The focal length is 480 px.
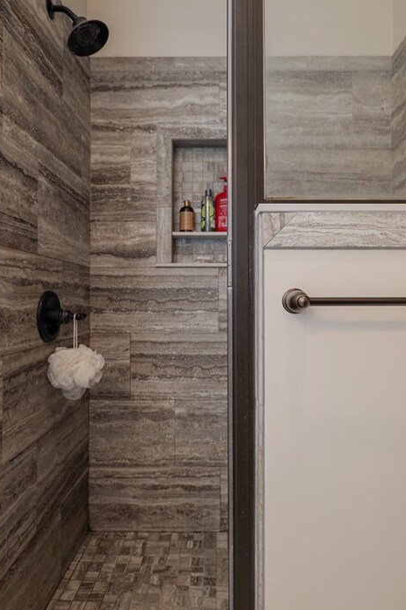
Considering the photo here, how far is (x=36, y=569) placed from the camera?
1626 millimetres

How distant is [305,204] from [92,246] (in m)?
1.53

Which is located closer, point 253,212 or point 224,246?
point 253,212

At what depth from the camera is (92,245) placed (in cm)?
226

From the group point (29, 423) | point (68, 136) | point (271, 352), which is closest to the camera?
point (271, 352)

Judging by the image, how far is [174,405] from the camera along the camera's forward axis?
2278 mm

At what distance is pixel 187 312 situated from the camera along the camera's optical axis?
2.27m

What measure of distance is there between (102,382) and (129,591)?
869 mm

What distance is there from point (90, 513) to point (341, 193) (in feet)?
6.45

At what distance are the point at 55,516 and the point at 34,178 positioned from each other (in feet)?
4.01

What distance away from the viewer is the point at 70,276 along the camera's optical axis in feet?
6.51

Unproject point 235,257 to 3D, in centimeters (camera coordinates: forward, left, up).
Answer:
(93, -6, 9)

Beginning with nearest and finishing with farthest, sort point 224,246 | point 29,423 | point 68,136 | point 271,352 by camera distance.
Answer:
point 271,352 < point 29,423 < point 68,136 < point 224,246

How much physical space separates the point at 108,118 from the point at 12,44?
0.81m

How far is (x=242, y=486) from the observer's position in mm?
939

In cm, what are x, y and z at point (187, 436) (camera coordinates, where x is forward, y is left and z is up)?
(228, 7, -61)

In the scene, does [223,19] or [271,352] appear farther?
[223,19]

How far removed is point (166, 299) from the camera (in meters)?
2.27

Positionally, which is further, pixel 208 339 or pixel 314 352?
pixel 208 339

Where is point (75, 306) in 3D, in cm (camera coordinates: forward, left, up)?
(206, 54, 0)

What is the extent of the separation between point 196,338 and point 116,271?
491 millimetres

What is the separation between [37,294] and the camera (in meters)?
1.66

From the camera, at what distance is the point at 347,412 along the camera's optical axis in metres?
0.91
